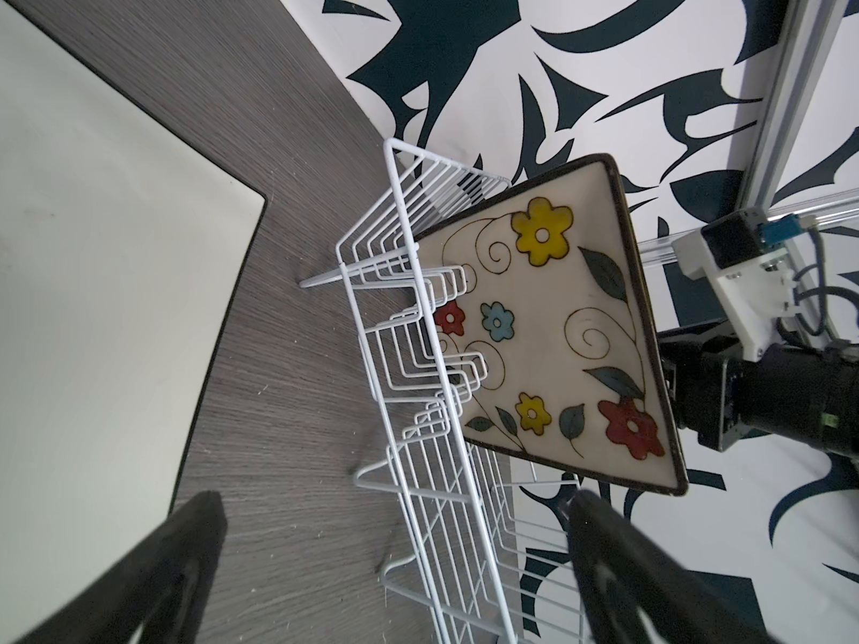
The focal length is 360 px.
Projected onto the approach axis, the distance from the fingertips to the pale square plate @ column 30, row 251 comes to 3.3 inches.
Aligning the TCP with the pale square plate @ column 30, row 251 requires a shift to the left.
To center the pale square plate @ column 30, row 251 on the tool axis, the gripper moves 5.8 inches to the left and 1.6 inches up.
